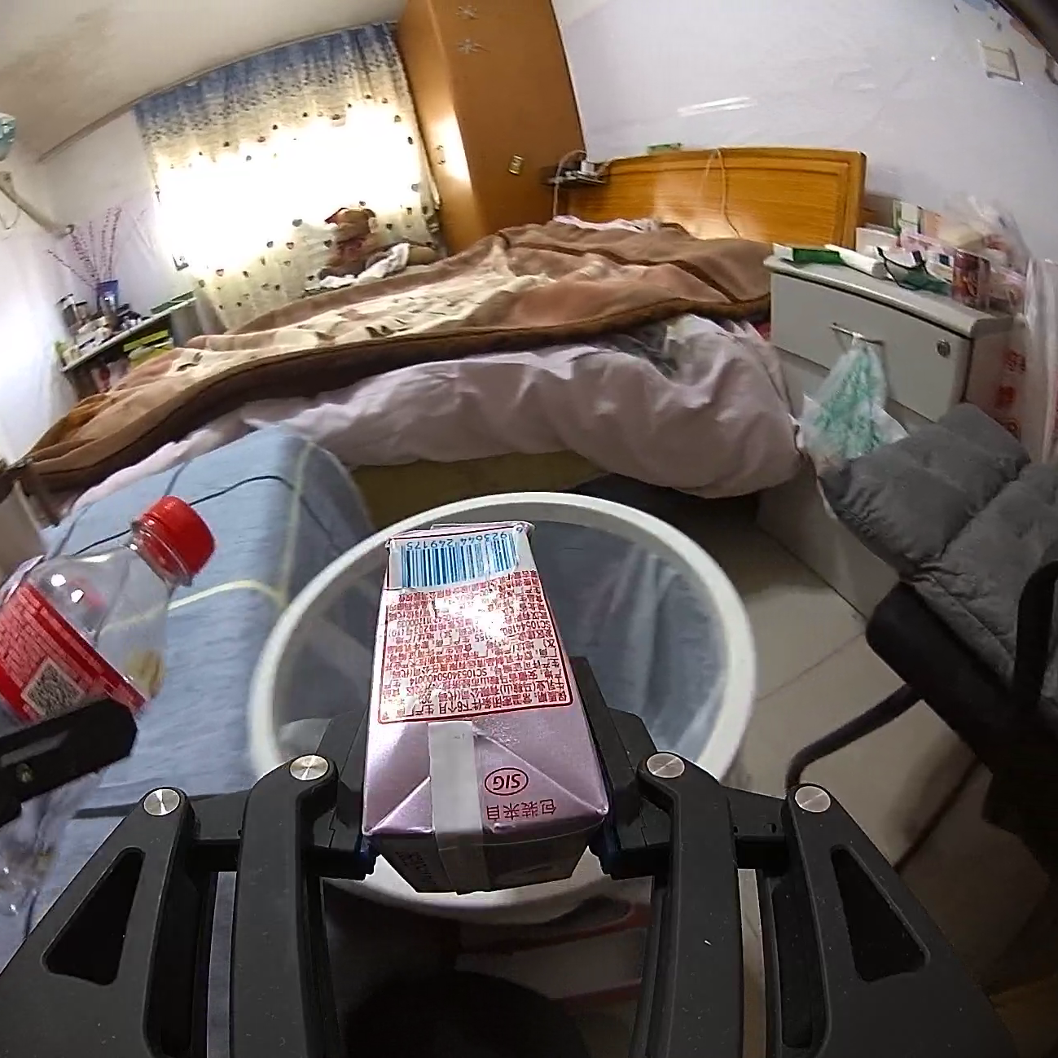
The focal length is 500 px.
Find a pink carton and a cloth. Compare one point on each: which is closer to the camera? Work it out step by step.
Pink carton: at (482, 784), depth ≈ 7.0 cm
Cloth: at (722, 277), depth ≈ 81.6 cm
Compare the depths: 7.0 < 81.6
Closer to the camera: pink carton
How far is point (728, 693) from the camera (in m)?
0.177
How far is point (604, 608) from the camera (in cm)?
30.4
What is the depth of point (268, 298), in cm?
231.1
